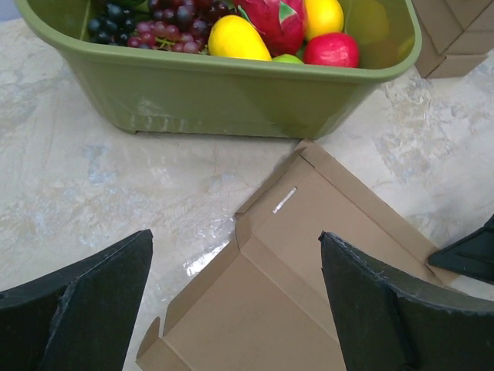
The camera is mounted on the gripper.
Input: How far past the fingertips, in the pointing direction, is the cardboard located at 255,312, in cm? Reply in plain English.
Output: Estimated 4.1 cm.
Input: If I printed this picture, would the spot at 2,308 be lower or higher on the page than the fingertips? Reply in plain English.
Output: The spot at 2,308 is lower in the picture.
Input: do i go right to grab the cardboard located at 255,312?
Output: Yes.
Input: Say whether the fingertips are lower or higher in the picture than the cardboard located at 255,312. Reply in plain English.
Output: The fingertips are higher in the picture.
